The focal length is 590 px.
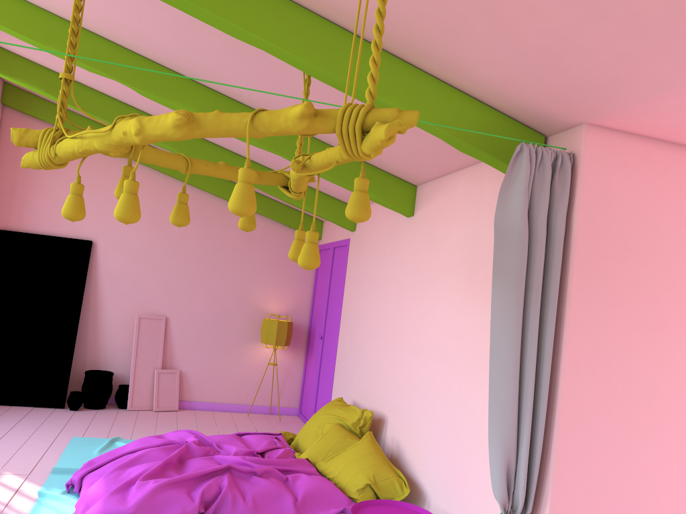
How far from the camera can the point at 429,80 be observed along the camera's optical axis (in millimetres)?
3352

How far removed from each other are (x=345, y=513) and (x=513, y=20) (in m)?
3.49

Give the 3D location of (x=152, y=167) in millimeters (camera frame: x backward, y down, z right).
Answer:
(-8293, -1344, -2660)

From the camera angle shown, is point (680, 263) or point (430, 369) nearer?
point (680, 263)

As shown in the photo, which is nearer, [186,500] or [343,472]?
[186,500]

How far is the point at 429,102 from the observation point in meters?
3.35

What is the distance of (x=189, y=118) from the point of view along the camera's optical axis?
215 centimetres

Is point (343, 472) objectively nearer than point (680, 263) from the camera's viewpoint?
No

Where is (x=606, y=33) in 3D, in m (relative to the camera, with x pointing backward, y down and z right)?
(-2.47, -0.96, 1.10)

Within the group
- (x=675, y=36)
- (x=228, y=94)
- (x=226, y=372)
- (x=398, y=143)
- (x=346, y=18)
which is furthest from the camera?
(x=226, y=372)

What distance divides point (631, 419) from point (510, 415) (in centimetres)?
71

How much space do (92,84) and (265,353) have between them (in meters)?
4.33

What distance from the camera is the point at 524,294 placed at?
10.6 ft

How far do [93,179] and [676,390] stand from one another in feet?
24.3

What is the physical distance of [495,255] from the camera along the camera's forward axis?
3259 mm

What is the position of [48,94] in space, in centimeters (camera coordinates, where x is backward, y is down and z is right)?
(-633, -181, -314)

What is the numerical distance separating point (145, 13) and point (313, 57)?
61.5 inches

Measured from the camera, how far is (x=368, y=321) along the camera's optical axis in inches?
249

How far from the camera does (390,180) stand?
5413 millimetres

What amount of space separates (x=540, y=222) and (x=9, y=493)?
445cm

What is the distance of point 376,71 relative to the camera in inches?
84.2

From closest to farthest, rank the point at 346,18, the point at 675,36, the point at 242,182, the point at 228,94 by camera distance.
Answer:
the point at 242,182, the point at 675,36, the point at 346,18, the point at 228,94

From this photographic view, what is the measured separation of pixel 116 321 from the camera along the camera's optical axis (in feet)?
26.9
